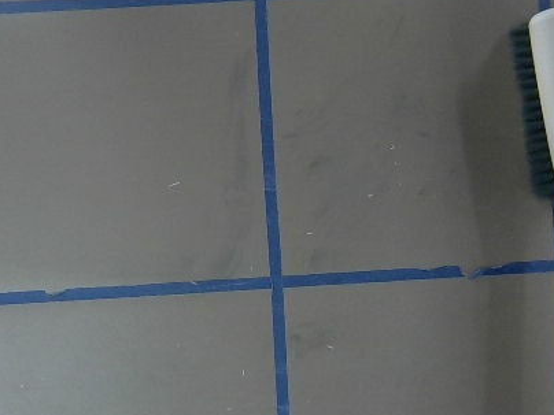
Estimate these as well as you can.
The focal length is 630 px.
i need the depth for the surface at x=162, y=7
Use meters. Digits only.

0.520

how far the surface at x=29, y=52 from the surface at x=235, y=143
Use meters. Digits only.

0.184

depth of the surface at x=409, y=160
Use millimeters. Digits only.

537

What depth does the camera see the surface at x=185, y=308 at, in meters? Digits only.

0.516

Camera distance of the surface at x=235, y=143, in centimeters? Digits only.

52.3

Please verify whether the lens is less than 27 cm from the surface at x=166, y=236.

no

